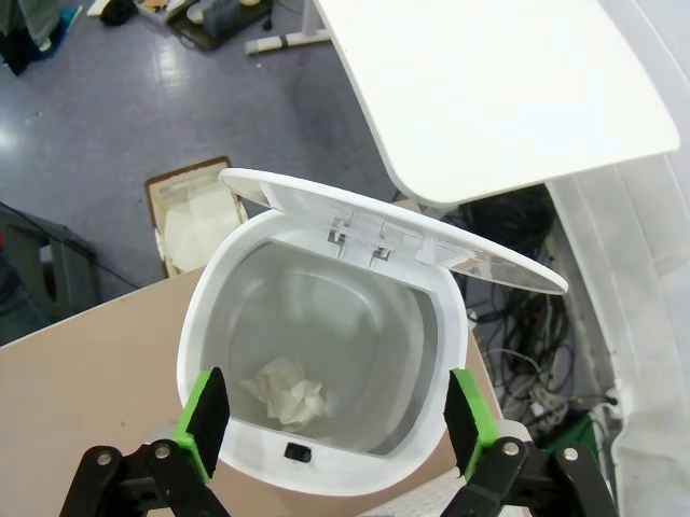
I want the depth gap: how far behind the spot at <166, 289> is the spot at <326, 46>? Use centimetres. 111.1 cm
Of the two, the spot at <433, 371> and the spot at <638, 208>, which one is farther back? the spot at <638, 208>
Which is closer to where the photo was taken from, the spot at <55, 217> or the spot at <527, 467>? the spot at <527, 467>
